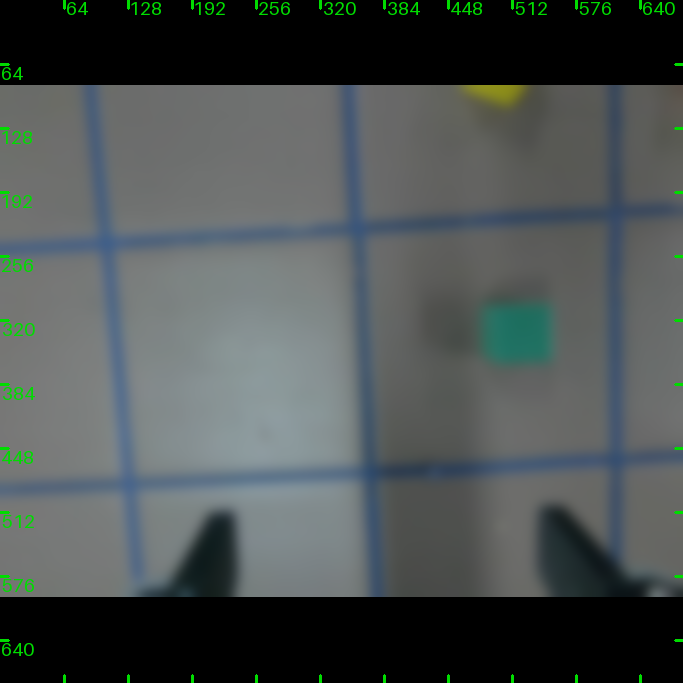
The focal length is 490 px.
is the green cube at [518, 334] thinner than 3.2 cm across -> Nope.
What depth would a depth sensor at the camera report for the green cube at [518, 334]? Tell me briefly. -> It's 42.4 cm away.
